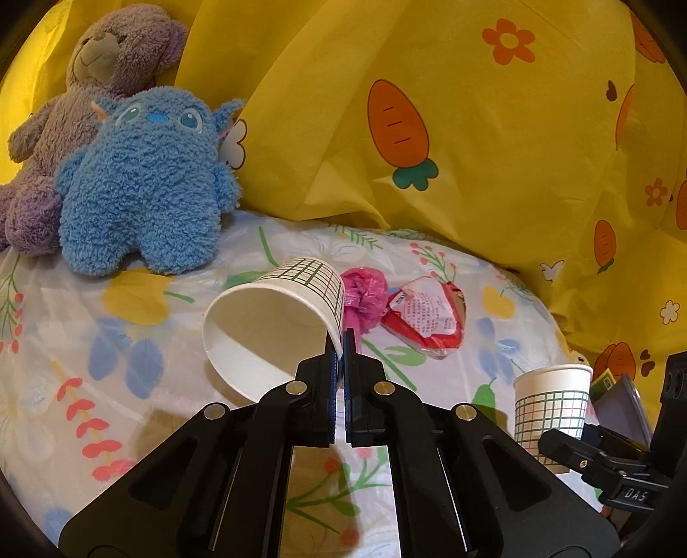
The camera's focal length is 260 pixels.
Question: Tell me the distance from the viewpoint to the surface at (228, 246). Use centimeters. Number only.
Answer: 24.3

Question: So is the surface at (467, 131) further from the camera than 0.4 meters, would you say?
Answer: Nope

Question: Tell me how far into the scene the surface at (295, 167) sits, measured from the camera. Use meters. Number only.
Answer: 0.232

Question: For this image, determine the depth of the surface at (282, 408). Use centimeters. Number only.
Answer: 6.9

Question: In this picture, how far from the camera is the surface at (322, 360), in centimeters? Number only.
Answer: 9.7

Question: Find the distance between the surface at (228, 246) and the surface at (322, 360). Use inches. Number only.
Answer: 7.4

